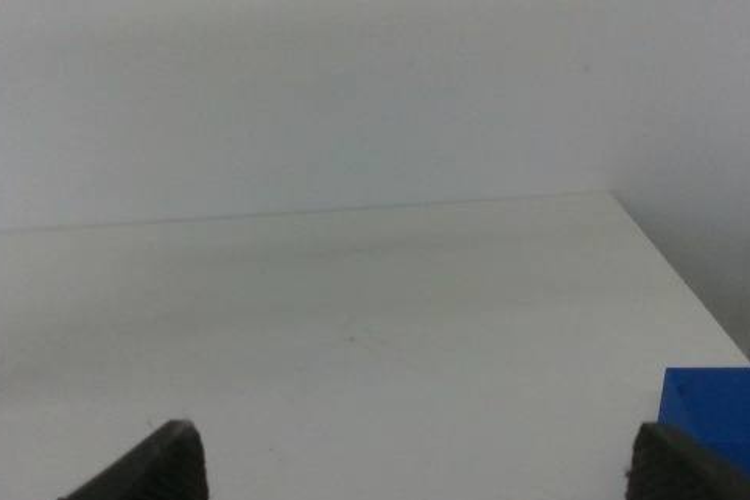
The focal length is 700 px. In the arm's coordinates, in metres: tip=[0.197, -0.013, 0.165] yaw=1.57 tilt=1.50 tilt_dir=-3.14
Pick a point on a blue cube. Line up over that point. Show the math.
Blue cube: pixel (735, 405)
Where the gripper would land: below the image
Offset right in the image ≈ 0.134 m
Offset up in the image ≈ 0.155 m
Image right, in the arm's axes = (cos(yaw), sin(yaw)) = (cos(1.57), sin(1.57)) = (0.001, 1.000)
Image up, in the arm's axes = (-sin(yaw), cos(yaw)) = (-1.000, 0.001)
Move = offset right · image right + offset up · image up = 0.134 · (0.001, 1.000) + 0.155 · (-1.000, 0.001) = (-0.155, 0.134) m
New position = tip + move = (0.197, -0.013) + (-0.155, 0.134) = (0.042, 0.121) m
Distance to move = √((-0.155)² + 0.134²) = 0.205 m
Lined up before moving (within 0.02 m)? 0.205 ≥ 0.02, so no
